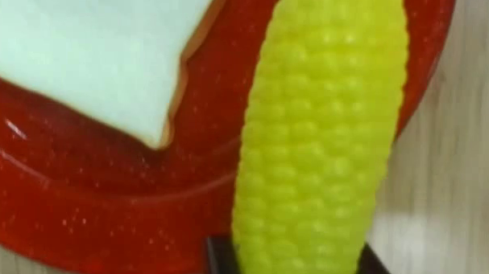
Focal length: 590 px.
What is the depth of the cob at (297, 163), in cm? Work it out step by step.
Actual size: about 3.4 cm
Opposite edges: (240, 150), (379, 183)
Size in the image = sqrt((379 - 240)^2 + (183 - 150)^2) = 143 px
Distance from the camera = focal length * actual size / size in the image = 590 * 3.4 / 143 = 14.0 cm
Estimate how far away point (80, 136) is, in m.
0.27
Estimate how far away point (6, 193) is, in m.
0.28
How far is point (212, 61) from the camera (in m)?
0.25
